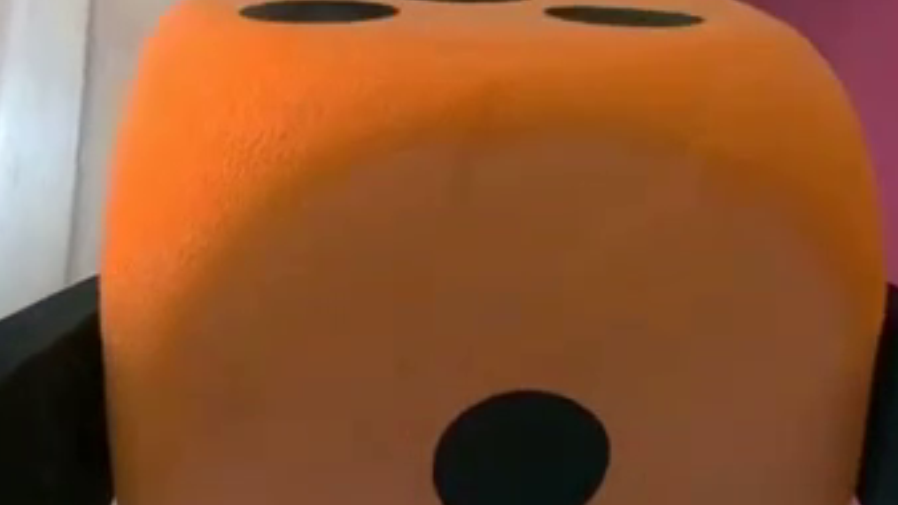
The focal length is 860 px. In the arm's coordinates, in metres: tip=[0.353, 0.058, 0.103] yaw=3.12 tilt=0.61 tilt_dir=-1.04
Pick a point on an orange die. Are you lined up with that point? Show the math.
Orange die: at (492, 309)
Spot straight below the gripper: (479, 290)
Gap right in the picture ≈ 0.009 m
Gap up in the picture ≈ -0.001 m
Picture right, in the arm's axes = (cos(yaw), sin(yaw)) = (cos(3.12), sin(3.12)) = (-1.000, 0.022)
Picture up, in the arm's axes = (-sin(yaw), cos(yaw)) = (-0.022, -1.000)
Move = gap right · picture right + gap up · picture up = 0.009 · (-1.000, 0.022) + (-0.001) · (-0.022, -1.000) = (-0.009, 0.001) m
Target = tip + move = (0.353, 0.058) + (-0.009, 0.001) = (0.344, 0.059) m
Distance to move = √((-0.009)² + 0.001²) = 0.009 m
Lined up (within 0.02 m)? 0.009 < 0.02, so yes
